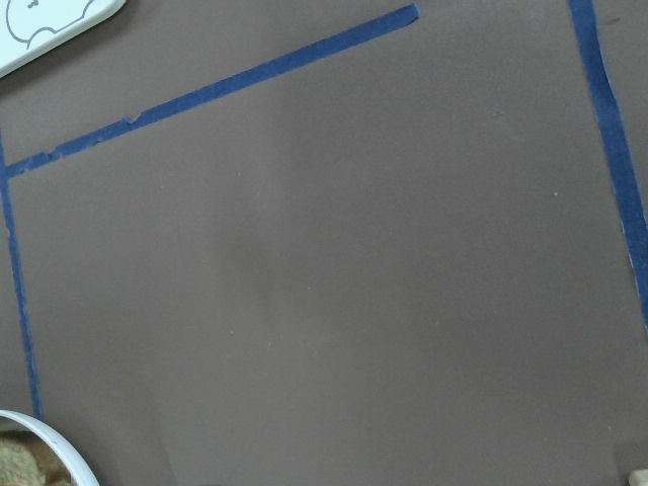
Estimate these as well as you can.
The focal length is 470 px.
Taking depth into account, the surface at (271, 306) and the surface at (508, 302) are 0.131 m apart.
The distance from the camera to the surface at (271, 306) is 0.278 m.
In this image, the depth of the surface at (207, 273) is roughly 0.294 m.
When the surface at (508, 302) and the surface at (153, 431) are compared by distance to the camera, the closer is the surface at (508, 302).
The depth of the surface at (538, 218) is 0.227 m.
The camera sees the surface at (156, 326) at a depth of 0.308 m.
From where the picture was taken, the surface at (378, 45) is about 0.254 m away.
